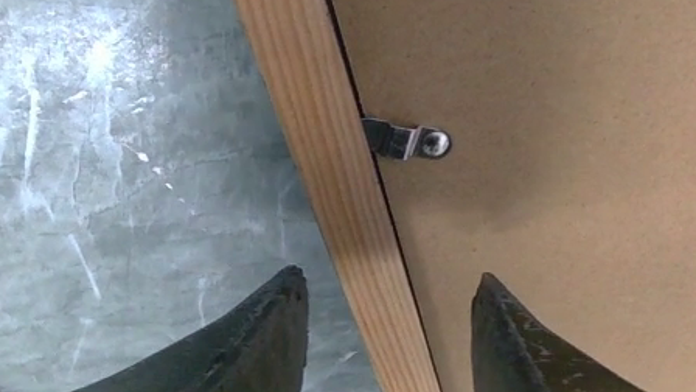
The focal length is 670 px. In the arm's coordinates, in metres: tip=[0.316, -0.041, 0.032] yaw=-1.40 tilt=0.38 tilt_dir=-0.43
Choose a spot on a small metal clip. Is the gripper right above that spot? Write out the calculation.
Small metal clip: at (398, 142)
Spot straight below the gripper: (385, 268)
Gap right in the image ≈ 0.005 m
Gap up in the image ≈ 0.028 m
Image right, in the arm's axes = (cos(yaw), sin(yaw)) = (cos(-1.40), sin(-1.40)) = (0.170, -0.985)
Image up, in the arm's axes = (-sin(yaw), cos(yaw)) = (0.985, 0.170)
Move = gap right × image right + gap up × image up = 0.005 × (0.170, -0.985) + 0.028 × (0.985, 0.170) = (0.028, 0.000) m
Target = tip + move = (0.316, -0.041) + (0.028, 0.000) = (0.344, -0.041) m
Length of the move = √(0.028² + 0.000²) = 0.028 m
Lined up (within 0.02 m)? 0.028 ≥ 0.02, so no
